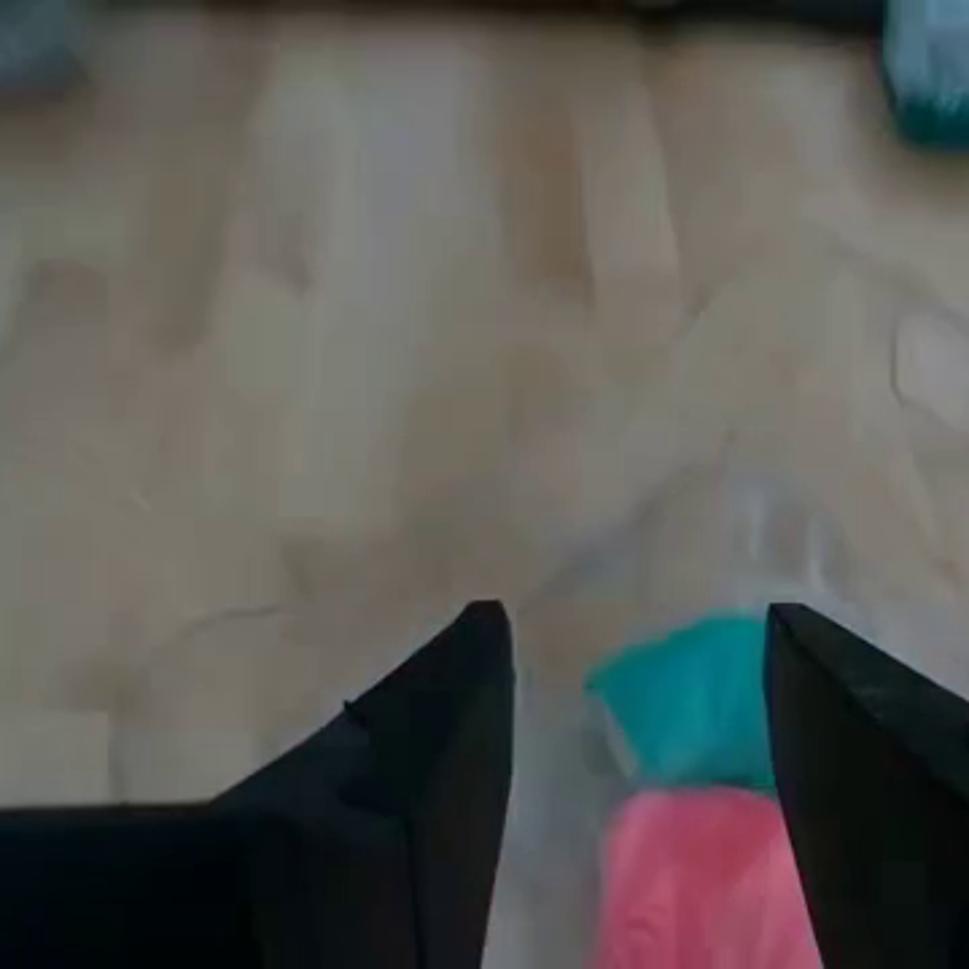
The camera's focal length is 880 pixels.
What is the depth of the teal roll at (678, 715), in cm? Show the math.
Real size ≈ 4.5 cm
Edge pixels: (674, 630), (682, 786)
Apparent size = √((682 - 674)² + (786 - 630)²) = 156 px
Distance from the camera = focal length × real size / apparent size = 880 × 4.5 / 156 = 25.4 cm
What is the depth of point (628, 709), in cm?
24.4
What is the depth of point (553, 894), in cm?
26.3
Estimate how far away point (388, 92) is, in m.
0.476
